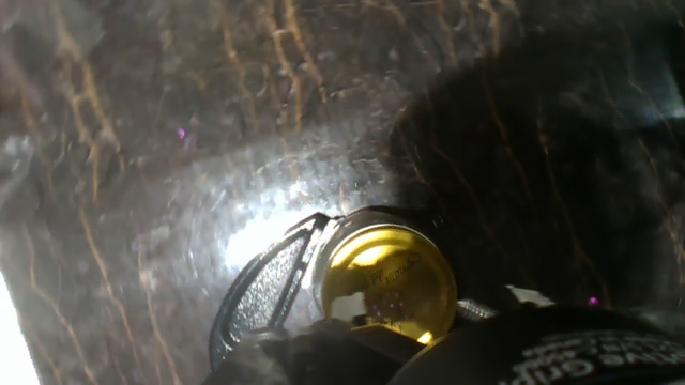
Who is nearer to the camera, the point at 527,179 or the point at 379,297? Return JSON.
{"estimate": "point at 379,297"}
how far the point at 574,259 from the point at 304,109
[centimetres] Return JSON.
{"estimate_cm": 21.7}
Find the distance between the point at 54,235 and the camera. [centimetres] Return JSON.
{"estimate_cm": 33.6}
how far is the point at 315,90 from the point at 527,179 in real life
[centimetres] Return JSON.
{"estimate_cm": 16.2}
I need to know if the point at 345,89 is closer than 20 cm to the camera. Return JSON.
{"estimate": false}
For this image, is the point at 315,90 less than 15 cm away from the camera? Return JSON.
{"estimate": false}
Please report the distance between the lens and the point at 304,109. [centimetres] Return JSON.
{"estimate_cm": 34.1}
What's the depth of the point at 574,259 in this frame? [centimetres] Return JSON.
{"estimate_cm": 34.3}
